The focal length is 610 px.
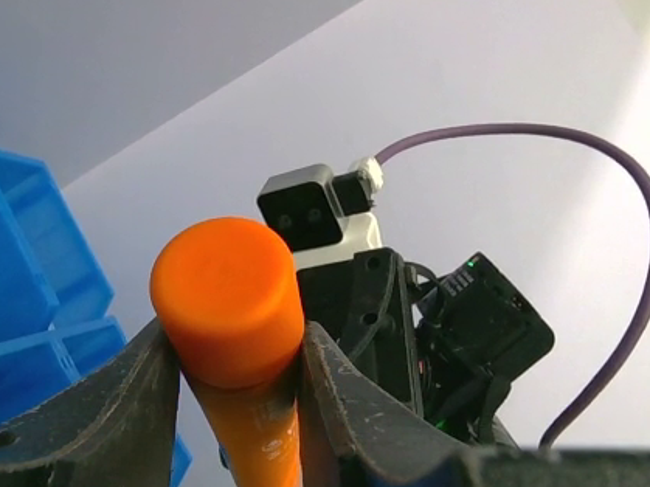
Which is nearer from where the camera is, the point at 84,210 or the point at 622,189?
the point at 622,189

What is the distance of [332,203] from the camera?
0.339m

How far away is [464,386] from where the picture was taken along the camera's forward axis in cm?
37.7

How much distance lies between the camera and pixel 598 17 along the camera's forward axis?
85.1 centimetres

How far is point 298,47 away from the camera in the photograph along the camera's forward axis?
35.49 inches

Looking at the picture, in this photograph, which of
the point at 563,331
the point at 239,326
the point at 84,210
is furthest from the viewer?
the point at 84,210

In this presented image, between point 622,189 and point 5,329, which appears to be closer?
point 5,329

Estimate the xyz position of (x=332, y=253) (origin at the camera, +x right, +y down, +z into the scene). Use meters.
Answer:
(0.004, 0.006, 0.339)

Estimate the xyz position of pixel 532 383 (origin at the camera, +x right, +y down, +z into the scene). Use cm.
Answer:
(26.4, 18.0, 79.8)

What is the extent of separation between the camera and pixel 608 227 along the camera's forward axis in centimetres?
81.5

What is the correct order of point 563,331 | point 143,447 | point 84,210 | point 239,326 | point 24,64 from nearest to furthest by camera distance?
1. point 143,447
2. point 239,326
3. point 24,64
4. point 563,331
5. point 84,210

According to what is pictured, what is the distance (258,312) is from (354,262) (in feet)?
0.667

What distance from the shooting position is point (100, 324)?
685mm

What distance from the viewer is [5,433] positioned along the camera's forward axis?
7.4 cm

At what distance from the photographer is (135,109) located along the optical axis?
85.2cm

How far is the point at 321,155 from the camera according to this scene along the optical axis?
875mm

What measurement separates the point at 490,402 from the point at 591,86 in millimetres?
608

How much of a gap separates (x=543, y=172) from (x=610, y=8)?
0.239m

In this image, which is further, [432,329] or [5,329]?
[5,329]

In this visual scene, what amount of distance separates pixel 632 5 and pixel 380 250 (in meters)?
0.767

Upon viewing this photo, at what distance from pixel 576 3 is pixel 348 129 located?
0.346m

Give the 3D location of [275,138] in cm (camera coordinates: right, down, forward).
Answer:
(-7.3, -15.2, 88.6)

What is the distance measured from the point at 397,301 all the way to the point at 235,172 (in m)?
0.624
